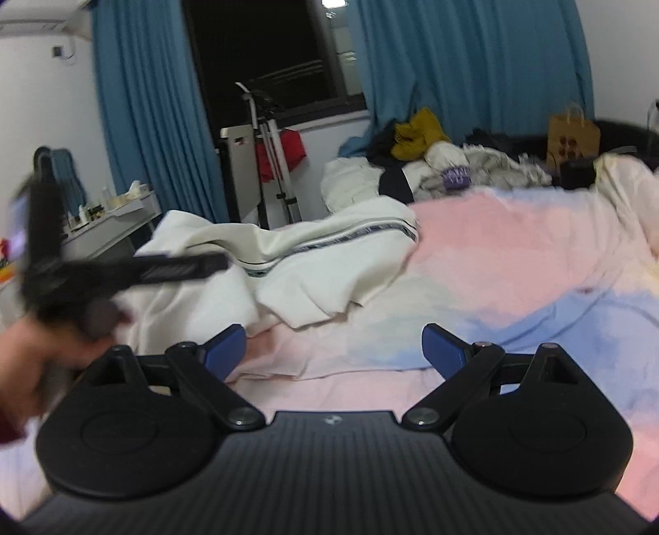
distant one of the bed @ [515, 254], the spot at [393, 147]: The spot at [393, 147]
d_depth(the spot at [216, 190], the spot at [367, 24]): 0.67 metres
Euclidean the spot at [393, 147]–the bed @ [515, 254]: 0.96 metres
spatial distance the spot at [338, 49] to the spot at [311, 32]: 0.21 metres
